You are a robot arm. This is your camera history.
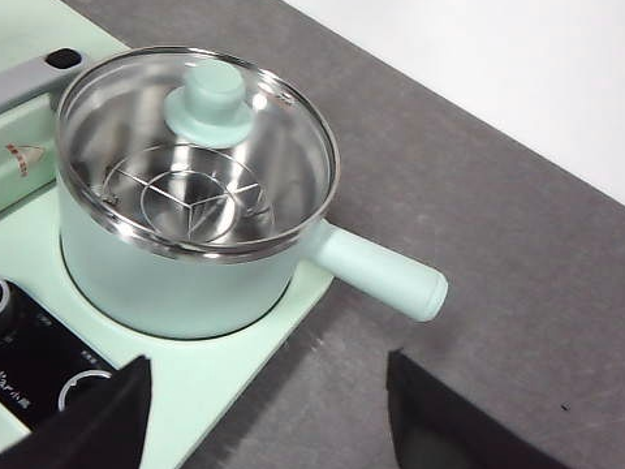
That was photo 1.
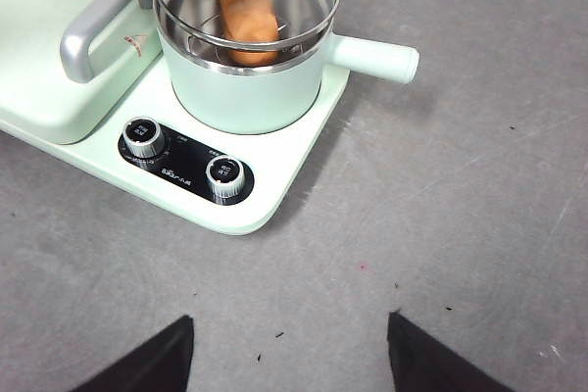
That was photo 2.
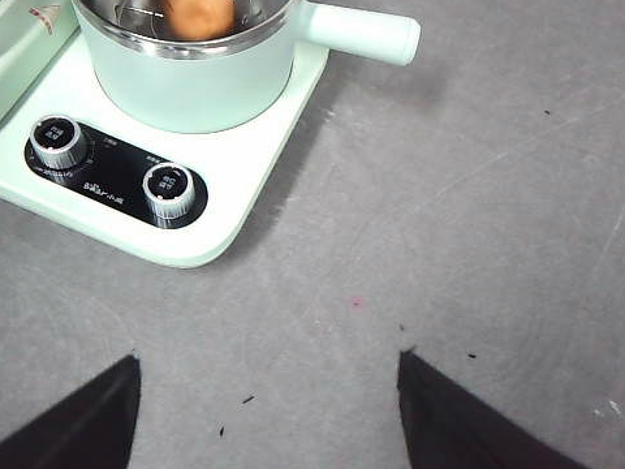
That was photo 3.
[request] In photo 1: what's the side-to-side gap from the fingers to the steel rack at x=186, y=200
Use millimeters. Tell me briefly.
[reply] Approximately 53 mm to the left.
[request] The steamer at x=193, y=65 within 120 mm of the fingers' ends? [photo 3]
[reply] no
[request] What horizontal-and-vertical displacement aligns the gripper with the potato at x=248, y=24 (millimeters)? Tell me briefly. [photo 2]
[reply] About 36 mm to the left and 93 mm up.
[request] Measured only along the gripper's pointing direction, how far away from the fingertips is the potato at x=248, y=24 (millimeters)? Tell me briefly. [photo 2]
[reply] Estimated 311 mm.
